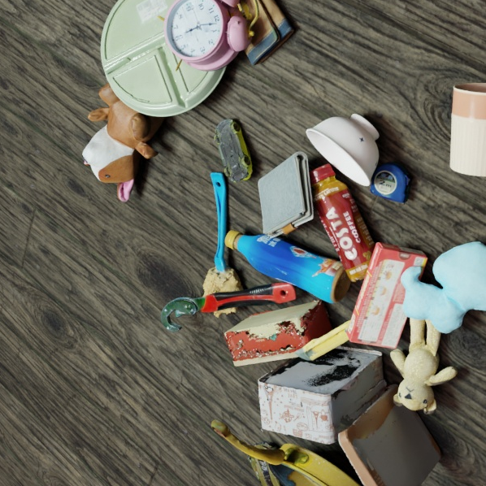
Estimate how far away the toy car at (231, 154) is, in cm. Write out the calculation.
Endpoints: (224, 119), (242, 180)
Actual span ≈ 10.4 cm
Span in pixels = √((242 − 224)² + (180 − 119)²) = 64 px
Focal length ≈ 750 px
Distance from the camera = focal length × actual span / span in pixels = 750 × 10.4 / 64 = 121.9 cm
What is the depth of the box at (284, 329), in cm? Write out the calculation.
Endpoints: (228, 347), (330, 322)
Actual span ≈ 17.1 cm
Span in pixels = √((330 − 228)² + (347 − 322)²) = 105 px
Distance from the camera = focal length × actual span / span in pixels = 750 × 17.1 / 105 = 122.1 cm
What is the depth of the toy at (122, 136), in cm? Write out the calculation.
Endpoints: (163, 118), (117, 193)
Actual span ≈ 15.2 cm
Span in pixels = √((163 − 117)² + (193 − 118)²) = 88 px
Distance from the camera = focal length × actual span / span in pixels = 750 × 15.2 / 88 = 129.5 cm
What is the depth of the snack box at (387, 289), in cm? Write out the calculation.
Endpoints: (403, 248), (369, 345)
Actual span ≈ 15.0 cm
Span in pixels = √((403 − 369)² + (345 − 248)²) = 103 px
Distance from the camera = focal length × actual span / span in pixels = 750 × 15.0 / 103 = 109.2 cm
